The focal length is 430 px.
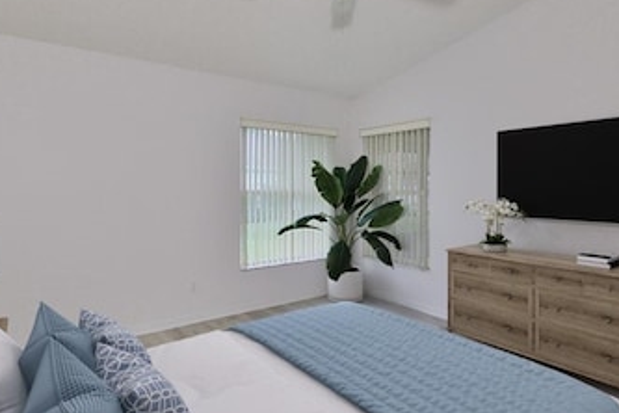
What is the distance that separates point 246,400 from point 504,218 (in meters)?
2.99

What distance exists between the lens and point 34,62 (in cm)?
292

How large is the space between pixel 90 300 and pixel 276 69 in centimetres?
260

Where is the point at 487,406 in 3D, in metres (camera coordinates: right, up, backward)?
(0.55, -0.63, -1.45)

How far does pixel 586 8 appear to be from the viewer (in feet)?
10.6

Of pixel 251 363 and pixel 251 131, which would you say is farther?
pixel 251 131

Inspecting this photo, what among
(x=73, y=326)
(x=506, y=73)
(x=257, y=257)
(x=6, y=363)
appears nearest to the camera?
(x=6, y=363)

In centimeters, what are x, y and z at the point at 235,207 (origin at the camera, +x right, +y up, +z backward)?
(-76, 0, -417)

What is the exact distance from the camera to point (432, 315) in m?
4.36

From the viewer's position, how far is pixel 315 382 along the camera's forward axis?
162 centimetres

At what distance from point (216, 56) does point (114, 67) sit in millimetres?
852

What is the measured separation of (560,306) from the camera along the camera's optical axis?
9.92ft

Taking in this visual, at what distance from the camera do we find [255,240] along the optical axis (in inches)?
173

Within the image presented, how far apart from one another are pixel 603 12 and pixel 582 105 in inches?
25.2

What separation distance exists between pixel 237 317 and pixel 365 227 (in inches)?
67.6

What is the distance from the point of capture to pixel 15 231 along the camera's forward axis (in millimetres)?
2904

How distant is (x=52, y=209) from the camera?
3.06m

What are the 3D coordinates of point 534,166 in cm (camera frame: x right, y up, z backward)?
(172, 32, -351)

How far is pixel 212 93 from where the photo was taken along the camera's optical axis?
154 inches

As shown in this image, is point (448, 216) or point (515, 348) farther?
point (448, 216)

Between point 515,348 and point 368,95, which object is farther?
point 368,95

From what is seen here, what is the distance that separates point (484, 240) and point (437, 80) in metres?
1.55

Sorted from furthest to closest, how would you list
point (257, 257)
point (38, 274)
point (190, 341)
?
point (257, 257) → point (38, 274) → point (190, 341)
